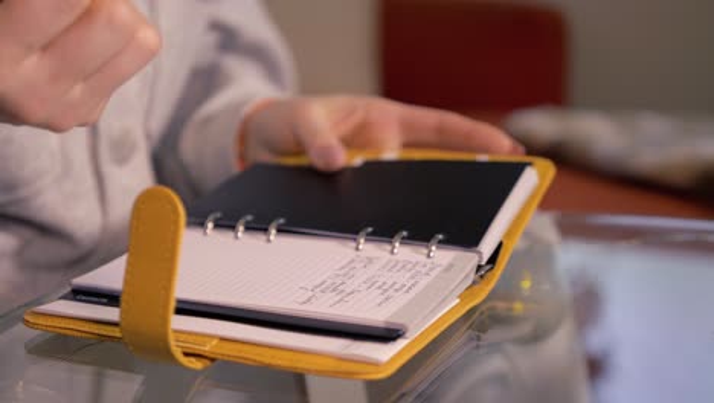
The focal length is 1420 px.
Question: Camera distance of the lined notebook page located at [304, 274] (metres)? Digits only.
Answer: 0.741

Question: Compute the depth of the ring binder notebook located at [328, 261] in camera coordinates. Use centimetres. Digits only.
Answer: 76.0

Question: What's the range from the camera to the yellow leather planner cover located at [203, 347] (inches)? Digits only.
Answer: 26.4

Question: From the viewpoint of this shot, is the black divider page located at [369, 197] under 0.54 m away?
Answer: no

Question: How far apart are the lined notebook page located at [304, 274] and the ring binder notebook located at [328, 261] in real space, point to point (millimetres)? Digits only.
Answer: 23

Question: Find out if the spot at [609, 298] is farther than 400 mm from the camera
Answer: yes

